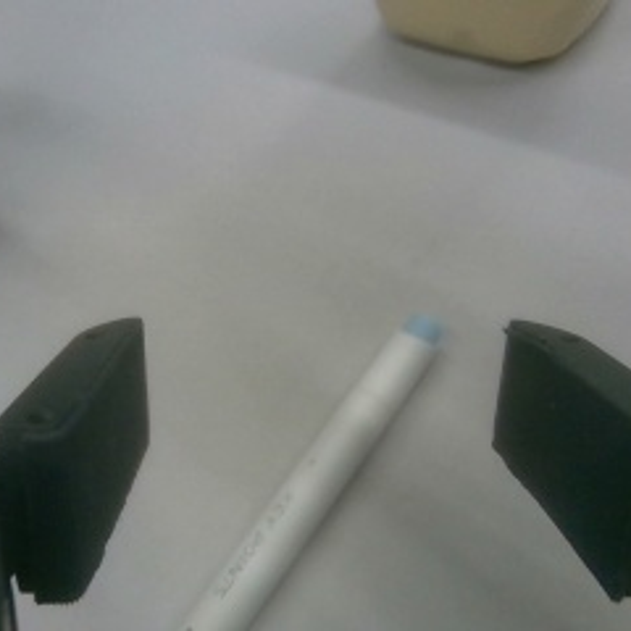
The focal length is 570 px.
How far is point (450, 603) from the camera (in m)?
0.129
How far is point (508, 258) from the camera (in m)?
0.174
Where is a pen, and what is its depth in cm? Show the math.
Location: (332, 461)
Edges: (297, 468), (338, 496)
Span in the image = sqrt((338 - 297)**2 + (496 - 468)**2) = 50 px
Real span ~ 1.2 cm
Distance = focal length * real span / span in the image = 570 * 1.2 / 50 = 13.7 cm
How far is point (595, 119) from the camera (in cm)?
19.7
